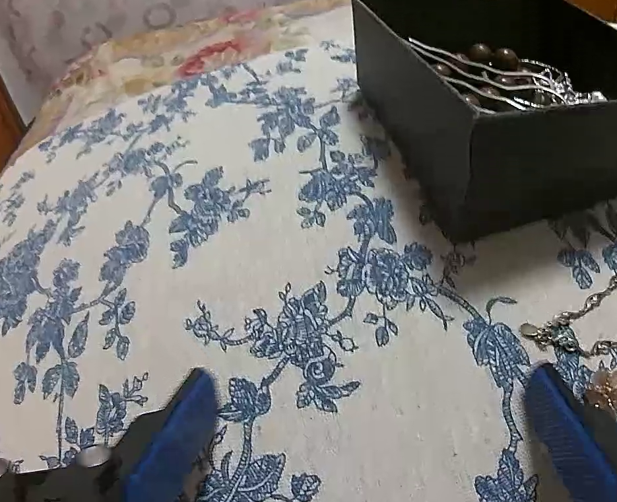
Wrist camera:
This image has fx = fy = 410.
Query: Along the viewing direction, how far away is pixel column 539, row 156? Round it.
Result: 11 cm
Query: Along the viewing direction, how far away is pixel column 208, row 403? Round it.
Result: 11 cm
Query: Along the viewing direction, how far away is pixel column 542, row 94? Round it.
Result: 16 cm
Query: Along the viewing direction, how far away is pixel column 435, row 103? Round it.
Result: 12 cm
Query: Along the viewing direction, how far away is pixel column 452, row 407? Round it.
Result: 11 cm
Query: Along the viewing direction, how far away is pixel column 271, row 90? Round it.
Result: 23 cm
